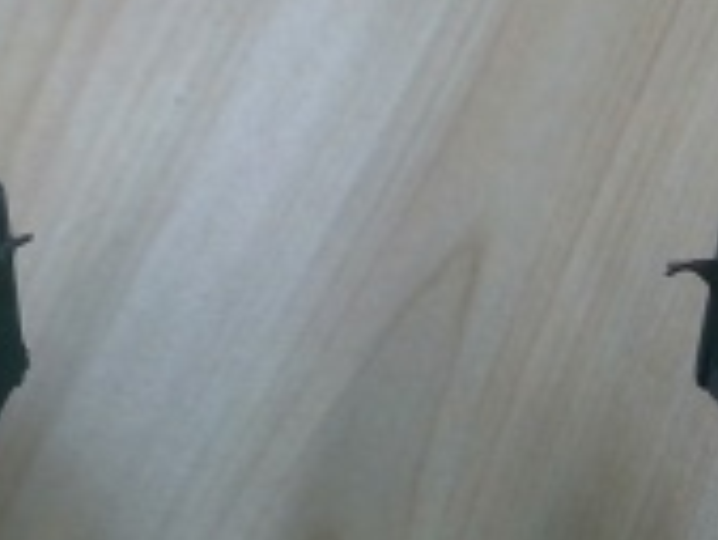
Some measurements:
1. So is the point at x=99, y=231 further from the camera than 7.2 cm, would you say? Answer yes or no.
yes
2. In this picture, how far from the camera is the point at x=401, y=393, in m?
0.137 m
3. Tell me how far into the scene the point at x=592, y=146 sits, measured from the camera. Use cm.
14.6 cm
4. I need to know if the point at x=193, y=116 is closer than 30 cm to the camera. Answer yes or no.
yes
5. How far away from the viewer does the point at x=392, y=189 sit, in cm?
14.9 cm
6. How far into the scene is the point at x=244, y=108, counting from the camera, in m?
0.159 m
